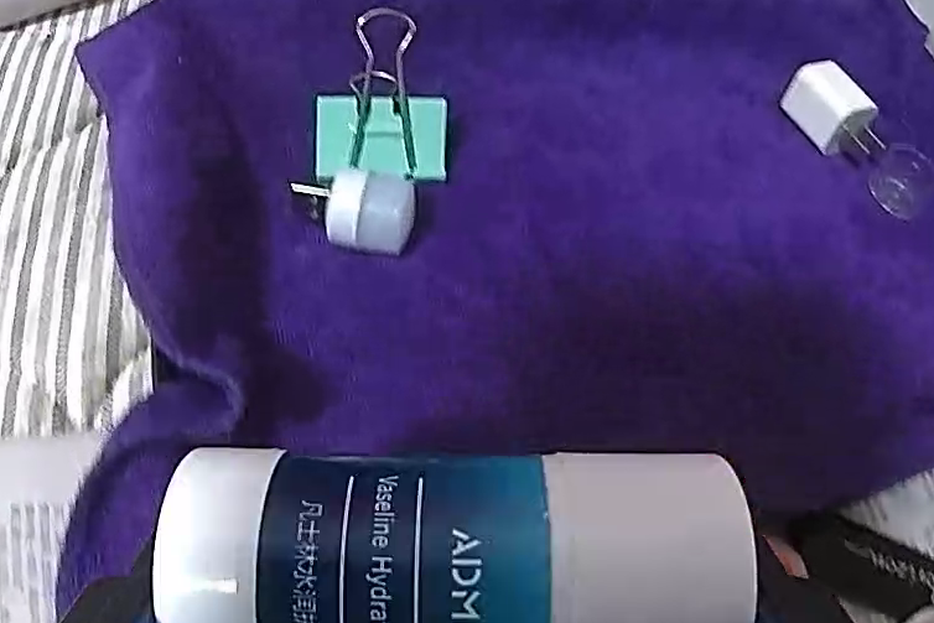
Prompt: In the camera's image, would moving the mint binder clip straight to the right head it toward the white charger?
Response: Yes.

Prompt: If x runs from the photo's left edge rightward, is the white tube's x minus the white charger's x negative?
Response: Yes.

